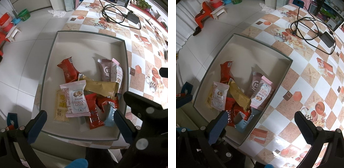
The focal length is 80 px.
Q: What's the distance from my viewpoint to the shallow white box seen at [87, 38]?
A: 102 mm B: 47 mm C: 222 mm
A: C
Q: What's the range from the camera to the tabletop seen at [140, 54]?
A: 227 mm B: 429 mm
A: A
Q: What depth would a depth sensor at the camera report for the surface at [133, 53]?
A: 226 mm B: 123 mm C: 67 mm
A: A
